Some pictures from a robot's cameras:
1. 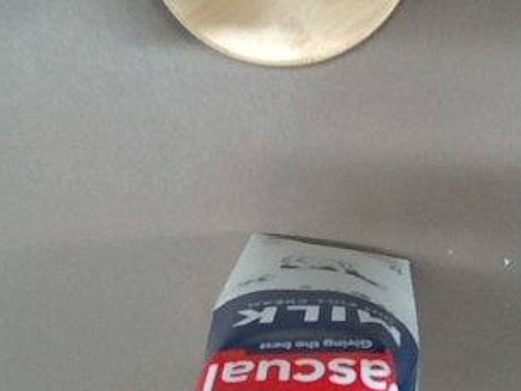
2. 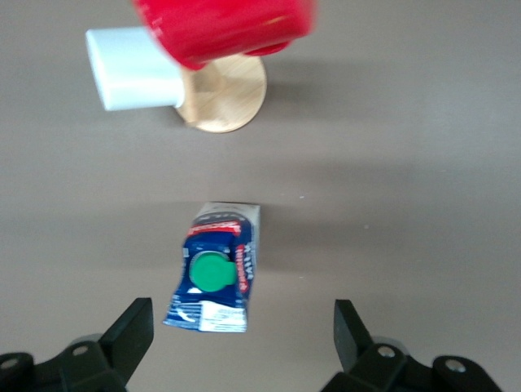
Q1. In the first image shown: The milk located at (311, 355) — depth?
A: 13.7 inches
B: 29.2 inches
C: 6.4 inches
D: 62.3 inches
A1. C

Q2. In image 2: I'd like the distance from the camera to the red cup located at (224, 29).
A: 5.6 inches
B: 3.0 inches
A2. A

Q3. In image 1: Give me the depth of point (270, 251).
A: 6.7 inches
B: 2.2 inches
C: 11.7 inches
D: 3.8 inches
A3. C

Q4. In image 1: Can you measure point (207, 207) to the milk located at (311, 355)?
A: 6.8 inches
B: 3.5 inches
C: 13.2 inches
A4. A

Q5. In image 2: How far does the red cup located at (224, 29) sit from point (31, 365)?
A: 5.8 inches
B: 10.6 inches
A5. A

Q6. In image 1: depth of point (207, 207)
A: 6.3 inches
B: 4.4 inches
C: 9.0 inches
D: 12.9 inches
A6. D

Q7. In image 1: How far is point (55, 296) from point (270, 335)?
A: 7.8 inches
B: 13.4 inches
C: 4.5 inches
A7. A

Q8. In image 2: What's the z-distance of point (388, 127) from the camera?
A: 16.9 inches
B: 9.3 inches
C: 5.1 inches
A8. A

